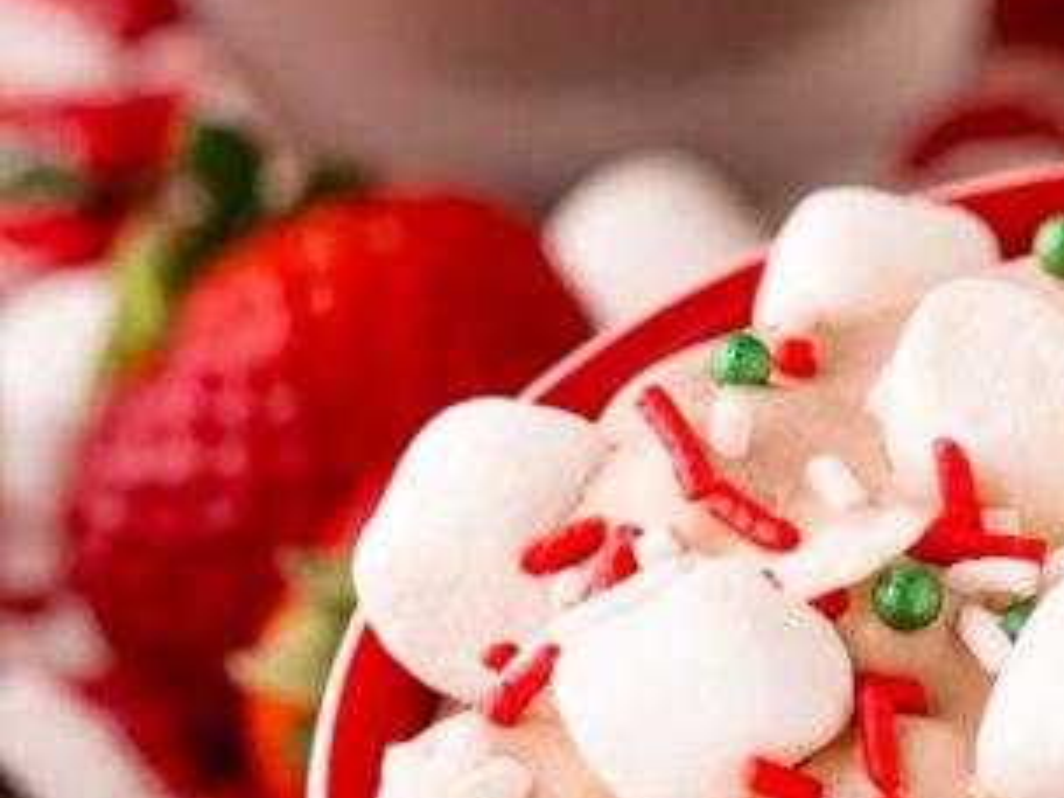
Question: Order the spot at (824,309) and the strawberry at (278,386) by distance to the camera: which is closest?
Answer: Between the spot at (824,309) and the strawberry at (278,386), the one more in the foreground is the spot at (824,309).

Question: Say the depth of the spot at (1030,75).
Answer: The estimated depth of the spot at (1030,75) from the camera is 57 cm.

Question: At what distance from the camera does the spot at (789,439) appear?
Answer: From the lens, the spot at (789,439) is about 39 cm away.

